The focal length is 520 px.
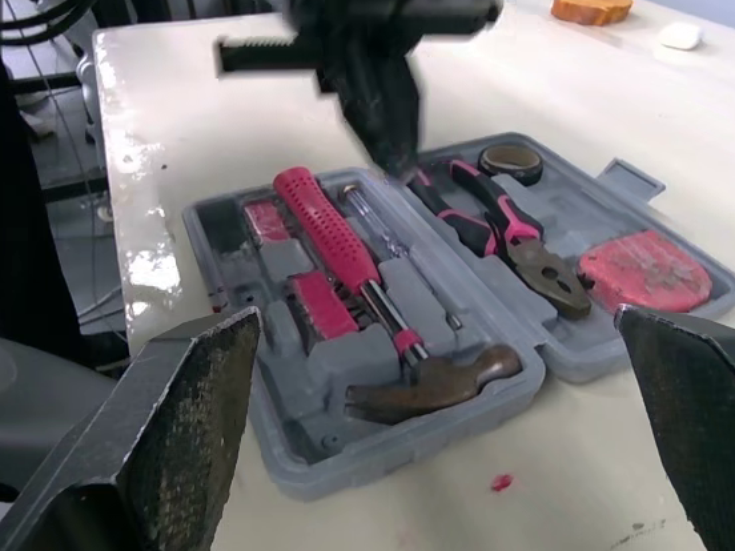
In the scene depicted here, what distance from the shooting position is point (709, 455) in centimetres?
7.0

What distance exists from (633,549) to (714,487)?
13.0 cm

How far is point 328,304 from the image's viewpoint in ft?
0.809

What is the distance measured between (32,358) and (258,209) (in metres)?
0.196

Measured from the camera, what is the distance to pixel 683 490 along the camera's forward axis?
76 mm

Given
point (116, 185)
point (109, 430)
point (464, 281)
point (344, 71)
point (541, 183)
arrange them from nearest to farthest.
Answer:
1. point (109, 430)
2. point (344, 71)
3. point (464, 281)
4. point (541, 183)
5. point (116, 185)

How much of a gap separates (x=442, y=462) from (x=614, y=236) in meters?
0.168

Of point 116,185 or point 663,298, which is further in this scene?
point 116,185

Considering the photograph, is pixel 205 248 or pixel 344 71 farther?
pixel 205 248

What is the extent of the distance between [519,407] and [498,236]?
107 millimetres

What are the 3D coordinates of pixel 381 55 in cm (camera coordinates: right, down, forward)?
(0.6, -9.1, 21.7)

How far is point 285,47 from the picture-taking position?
0.232 metres

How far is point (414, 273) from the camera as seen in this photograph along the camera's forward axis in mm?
266

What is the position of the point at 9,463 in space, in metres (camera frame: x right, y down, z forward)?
(-0.220, 0.116, 0.324)

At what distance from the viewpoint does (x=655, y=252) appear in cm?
26.6

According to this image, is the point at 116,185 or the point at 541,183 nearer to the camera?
the point at 541,183

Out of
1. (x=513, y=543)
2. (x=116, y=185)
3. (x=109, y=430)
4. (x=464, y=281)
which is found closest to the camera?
(x=109, y=430)

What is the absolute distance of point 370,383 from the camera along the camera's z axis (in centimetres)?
22.0

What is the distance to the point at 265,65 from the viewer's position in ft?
0.764

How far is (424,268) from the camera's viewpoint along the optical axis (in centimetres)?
26.9

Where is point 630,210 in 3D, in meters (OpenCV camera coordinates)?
(0.154, -0.038, 0.298)

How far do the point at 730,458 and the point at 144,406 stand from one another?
0.076 metres

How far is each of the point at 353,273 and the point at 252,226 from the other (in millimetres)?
73
